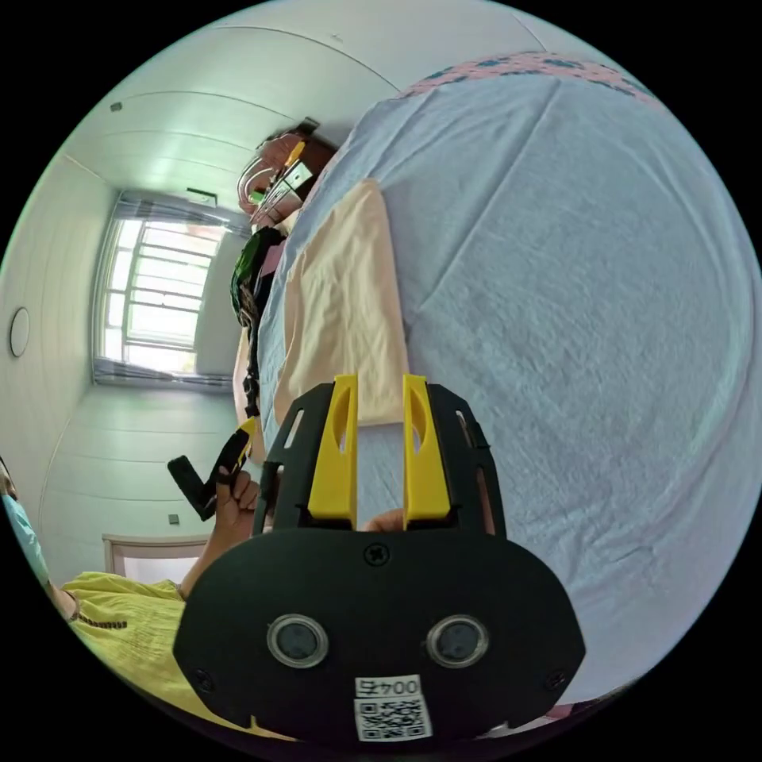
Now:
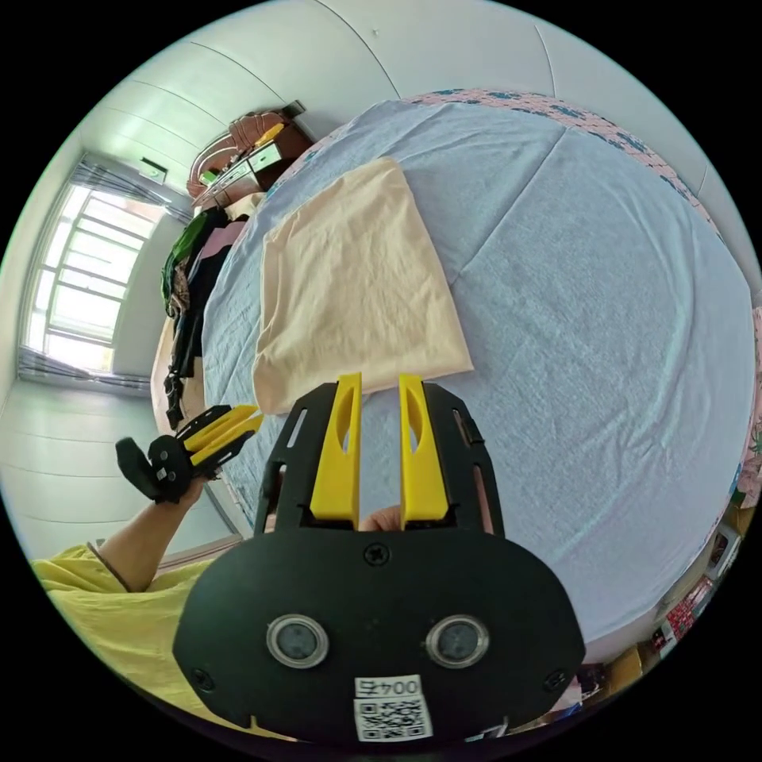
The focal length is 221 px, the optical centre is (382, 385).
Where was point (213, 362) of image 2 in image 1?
[265, 379]
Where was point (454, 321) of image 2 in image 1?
[401, 371]
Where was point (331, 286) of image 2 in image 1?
[323, 328]
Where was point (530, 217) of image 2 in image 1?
[506, 218]
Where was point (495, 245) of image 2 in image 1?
[458, 270]
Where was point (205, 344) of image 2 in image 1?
[260, 362]
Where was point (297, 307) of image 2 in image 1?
[304, 346]
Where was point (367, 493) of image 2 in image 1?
hidden
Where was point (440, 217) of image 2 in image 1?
[409, 242]
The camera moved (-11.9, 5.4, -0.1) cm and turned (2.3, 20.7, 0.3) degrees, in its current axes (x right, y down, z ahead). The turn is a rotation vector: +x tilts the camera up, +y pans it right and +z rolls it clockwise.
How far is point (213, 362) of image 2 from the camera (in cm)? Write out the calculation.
Same point in image 1: (265, 379)
Lens distortion: too large to triangulate
Depth by eye ≈ 38.7 cm
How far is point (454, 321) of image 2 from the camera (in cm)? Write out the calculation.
Same point in image 1: (401, 371)
Lens distortion: small
With the camera's turn undone = (401, 371) rotated by (-2.3, -20.7, -0.3) degrees = (319, 380)
Parallax in x = 319 - 454 = -135 px
Pixels from centre = 319 - 382 = -63 px
Depth = (focal length · move right - pixels from centre · move ahead) / parallax = (221 · (-11.9) - (-63) · (-0.1)) / (-135) = (-2629.9 - 6.3) / (-135) = -2636.2 / (-135) = 19.5 cm
